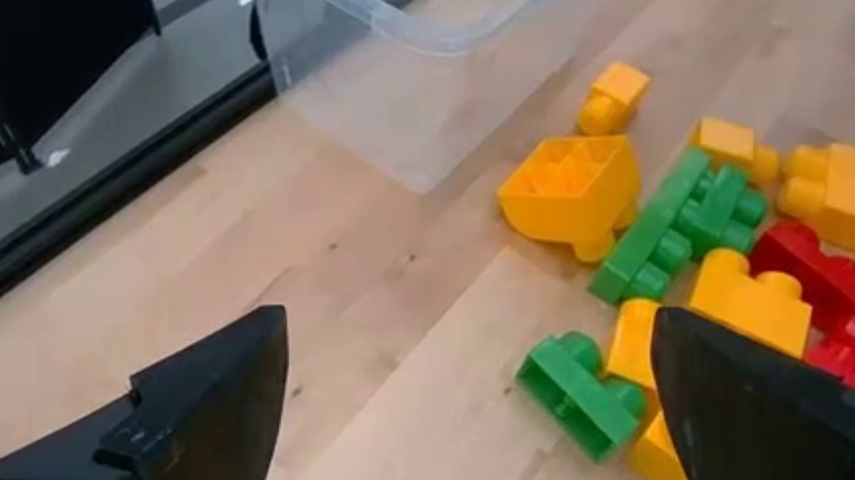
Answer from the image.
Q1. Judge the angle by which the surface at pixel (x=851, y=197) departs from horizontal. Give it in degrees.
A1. about 5°

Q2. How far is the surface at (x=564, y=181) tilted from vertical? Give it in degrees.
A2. about 56°

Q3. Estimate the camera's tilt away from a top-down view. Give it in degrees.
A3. about 35°

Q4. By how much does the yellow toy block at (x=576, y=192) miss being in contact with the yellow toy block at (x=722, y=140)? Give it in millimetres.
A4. about 75 millimeters

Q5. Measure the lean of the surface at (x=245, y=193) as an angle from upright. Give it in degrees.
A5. about 90°

